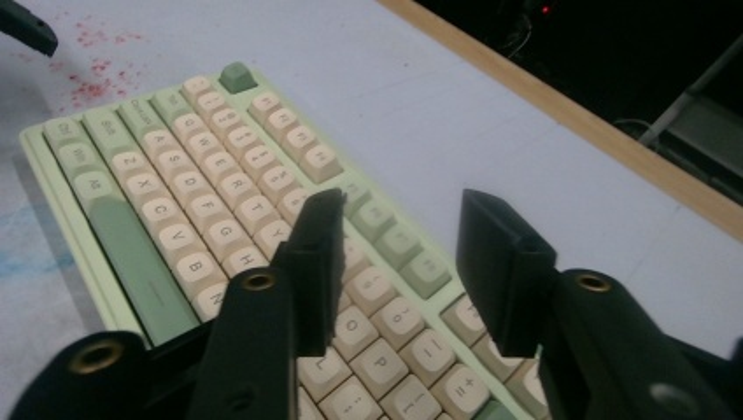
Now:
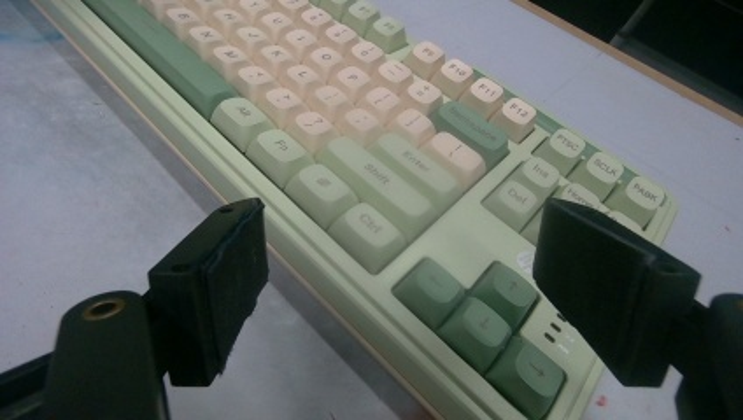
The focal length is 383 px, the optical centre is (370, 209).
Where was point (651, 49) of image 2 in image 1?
[725, 109]
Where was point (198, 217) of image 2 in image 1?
out of view
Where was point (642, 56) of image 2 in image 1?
[714, 116]
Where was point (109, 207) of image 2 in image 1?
out of view
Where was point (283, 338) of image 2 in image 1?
out of view
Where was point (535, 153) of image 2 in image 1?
out of view
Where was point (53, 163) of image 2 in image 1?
out of view
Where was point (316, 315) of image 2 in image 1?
out of view
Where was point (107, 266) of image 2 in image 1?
out of view
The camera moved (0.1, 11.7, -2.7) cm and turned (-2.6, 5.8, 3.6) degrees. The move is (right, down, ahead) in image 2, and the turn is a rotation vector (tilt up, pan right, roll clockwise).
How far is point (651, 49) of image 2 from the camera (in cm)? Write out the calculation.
Same point in image 1: (725, 109)
Lens distortion: small
With the camera's turn undone = (725, 109) rotated by (2.6, -5.8, -3.6) degrees = (656, 80)
Parallax in y = 80 - 49 = 31 px
Pixels from centre = 80 - 209 = -129 px
Depth = (focal length * move down - pixels from centre * move ahead) / parallax = (383 * 11.7 - (-129) * (-2.7)) / 31 = (4481.1 - 348.3) / 31 = 4132.8 / 31 = 133.3 cm
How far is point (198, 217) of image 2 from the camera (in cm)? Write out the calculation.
Same point in image 1: out of view, so can't triangulate
Depth ≈ 15.0 cm
